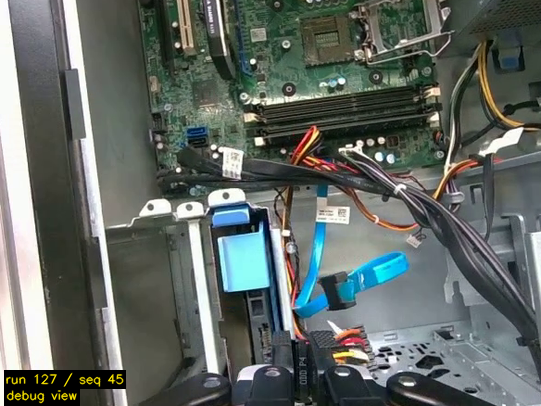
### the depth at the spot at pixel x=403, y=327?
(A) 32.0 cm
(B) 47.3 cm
A

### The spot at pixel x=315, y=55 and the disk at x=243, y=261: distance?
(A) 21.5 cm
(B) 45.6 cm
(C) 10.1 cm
A

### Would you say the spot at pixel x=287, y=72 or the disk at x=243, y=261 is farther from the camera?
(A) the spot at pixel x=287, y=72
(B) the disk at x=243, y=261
A

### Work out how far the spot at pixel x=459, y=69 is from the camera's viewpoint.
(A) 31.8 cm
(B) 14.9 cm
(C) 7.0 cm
A

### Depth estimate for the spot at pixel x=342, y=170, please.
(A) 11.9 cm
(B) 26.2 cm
B

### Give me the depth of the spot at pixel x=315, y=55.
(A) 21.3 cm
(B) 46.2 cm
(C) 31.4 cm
C

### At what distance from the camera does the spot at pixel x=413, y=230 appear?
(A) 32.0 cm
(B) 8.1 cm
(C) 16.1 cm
A

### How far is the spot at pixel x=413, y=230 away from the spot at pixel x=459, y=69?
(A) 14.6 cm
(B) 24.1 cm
A

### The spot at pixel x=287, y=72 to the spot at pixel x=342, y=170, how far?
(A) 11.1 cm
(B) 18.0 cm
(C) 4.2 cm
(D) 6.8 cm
A

